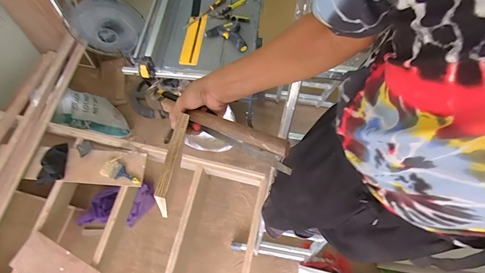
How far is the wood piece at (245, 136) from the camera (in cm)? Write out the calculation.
Opposite edges: (189, 119), (289, 145)
Physical size ≈ 17.7 cm
Apparent size = √((289 - 189)² + (145 - 119)²) = 103 px
Focal length ≈ 280 px
Depth = focal length · physical size / apparent size = 280 · 17.7 / 103 = 48.1 cm
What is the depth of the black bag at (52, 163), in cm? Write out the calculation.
Opposite edges: (57, 144), (49, 184)
Physical size ≈ 22.4 cm
Apparent size = √((57 - 49)² + (184 - 144)²) = 41 px
Depth = focal length · physical size / apparent size = 280 · 22.4 / 41 = 153.0 cm
